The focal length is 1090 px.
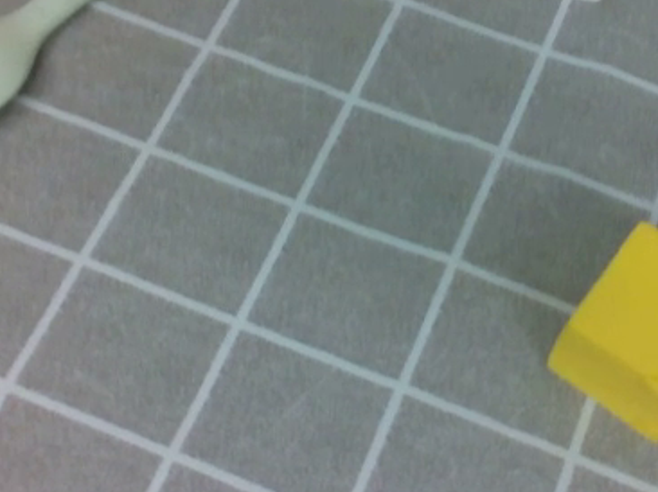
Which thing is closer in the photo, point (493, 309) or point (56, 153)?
point (493, 309)

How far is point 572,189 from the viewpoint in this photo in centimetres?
31.0

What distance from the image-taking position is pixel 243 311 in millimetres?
299

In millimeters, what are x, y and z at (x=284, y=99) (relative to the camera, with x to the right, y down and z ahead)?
(-13, -44, 326)

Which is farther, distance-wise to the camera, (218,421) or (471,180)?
(471,180)

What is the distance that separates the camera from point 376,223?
12.14 inches

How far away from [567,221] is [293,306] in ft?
0.266

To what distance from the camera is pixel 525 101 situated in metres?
0.323

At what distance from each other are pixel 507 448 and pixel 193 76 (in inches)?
5.66

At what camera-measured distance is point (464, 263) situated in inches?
11.90

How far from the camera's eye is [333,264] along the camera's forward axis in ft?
0.996

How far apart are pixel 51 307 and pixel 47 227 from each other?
0.024m

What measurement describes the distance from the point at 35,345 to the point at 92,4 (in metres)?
0.110

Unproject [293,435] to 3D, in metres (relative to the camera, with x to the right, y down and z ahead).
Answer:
(-0.009, 0.049, 0.285)

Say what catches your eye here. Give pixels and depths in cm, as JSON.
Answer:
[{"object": "yellow cube", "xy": [655, 329], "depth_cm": 25.7}]

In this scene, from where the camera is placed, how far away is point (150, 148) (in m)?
0.321

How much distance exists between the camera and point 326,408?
0.287 metres
